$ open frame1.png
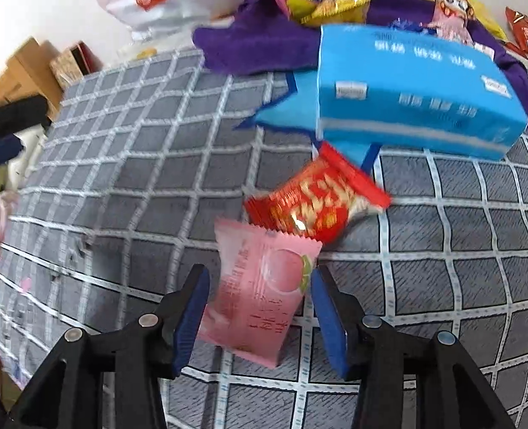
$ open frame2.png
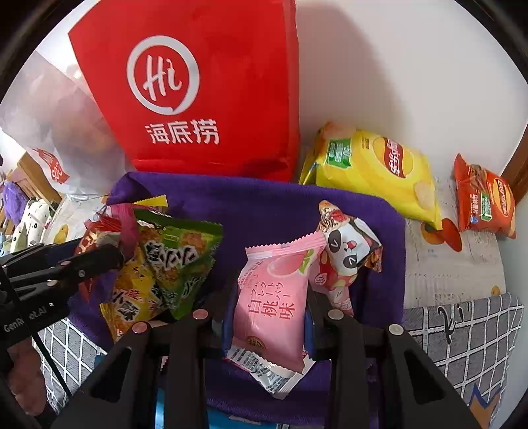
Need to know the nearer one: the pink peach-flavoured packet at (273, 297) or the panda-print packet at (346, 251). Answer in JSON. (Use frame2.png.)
{"result": "pink peach-flavoured packet"}

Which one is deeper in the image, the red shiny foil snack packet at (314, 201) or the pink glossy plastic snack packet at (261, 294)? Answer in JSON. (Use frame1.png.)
{"result": "red shiny foil snack packet"}

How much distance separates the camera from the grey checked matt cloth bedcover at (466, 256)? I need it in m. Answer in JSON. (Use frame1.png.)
{"result_m": 0.123}

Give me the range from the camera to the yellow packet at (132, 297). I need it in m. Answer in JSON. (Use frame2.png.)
{"result_m": 0.120}

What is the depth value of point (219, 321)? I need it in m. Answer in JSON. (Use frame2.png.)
{"result_m": 0.073}

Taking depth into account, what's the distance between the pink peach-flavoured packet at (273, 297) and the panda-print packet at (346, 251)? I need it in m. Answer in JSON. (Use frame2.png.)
{"result_m": 0.065}

